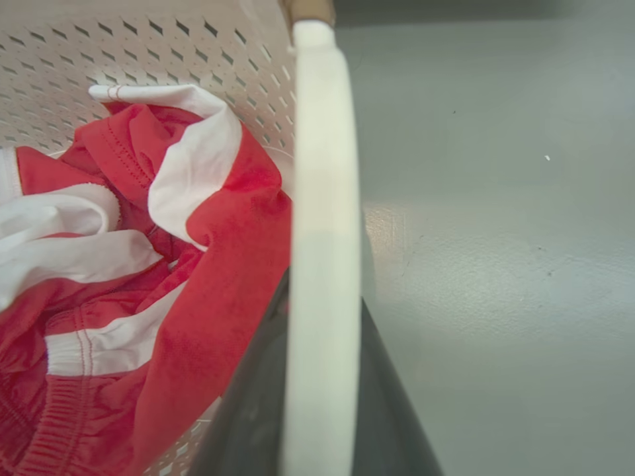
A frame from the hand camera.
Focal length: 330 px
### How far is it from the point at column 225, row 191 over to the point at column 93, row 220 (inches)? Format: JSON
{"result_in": 3.2}

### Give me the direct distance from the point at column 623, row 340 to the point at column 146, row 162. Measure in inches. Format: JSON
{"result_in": 10.6}

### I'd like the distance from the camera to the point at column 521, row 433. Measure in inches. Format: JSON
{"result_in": 6.3}

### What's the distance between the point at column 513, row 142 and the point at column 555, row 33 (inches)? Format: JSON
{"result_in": 2.6}

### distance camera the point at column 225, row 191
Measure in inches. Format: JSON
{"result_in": 6.8}

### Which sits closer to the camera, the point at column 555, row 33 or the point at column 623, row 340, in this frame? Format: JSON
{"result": "point at column 623, row 340"}

